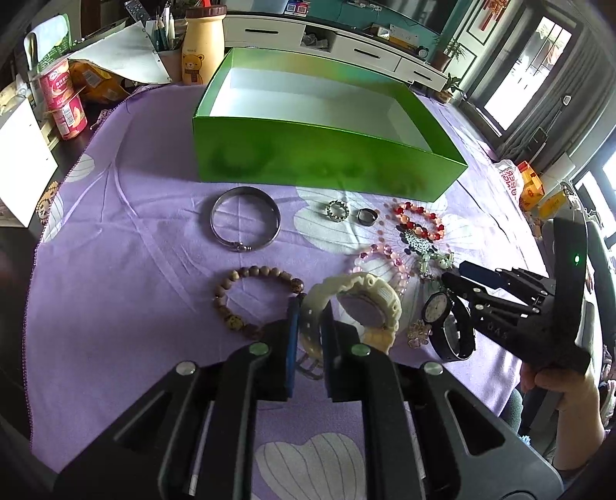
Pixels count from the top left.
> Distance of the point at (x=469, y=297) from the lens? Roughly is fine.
17 cm
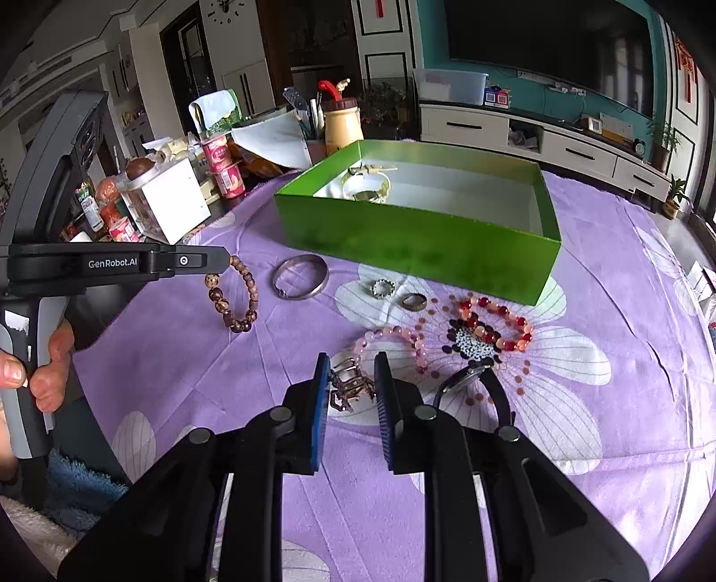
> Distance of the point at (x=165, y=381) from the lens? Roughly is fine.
21 cm
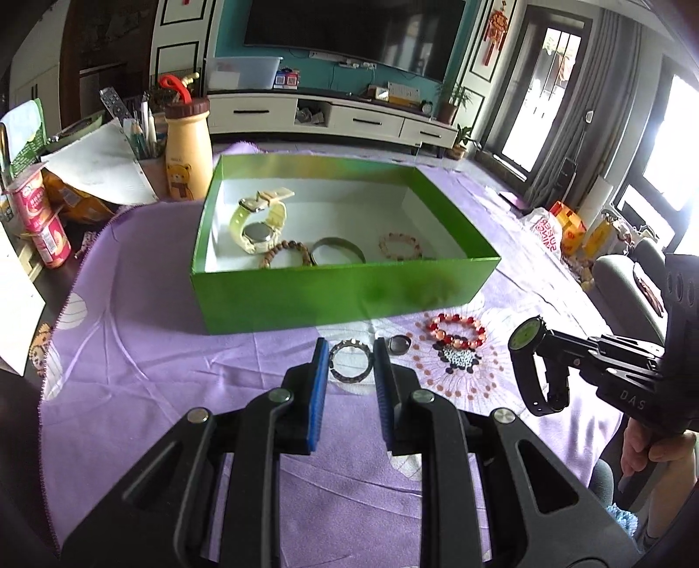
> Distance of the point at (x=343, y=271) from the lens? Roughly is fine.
19 cm
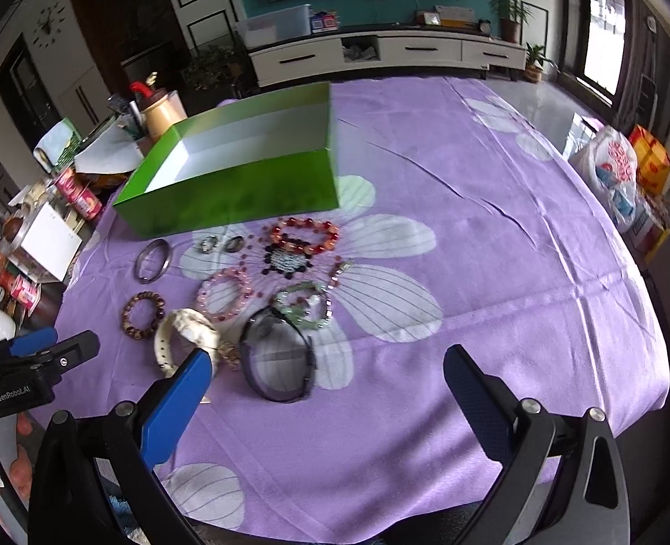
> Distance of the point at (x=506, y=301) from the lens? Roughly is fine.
20 cm
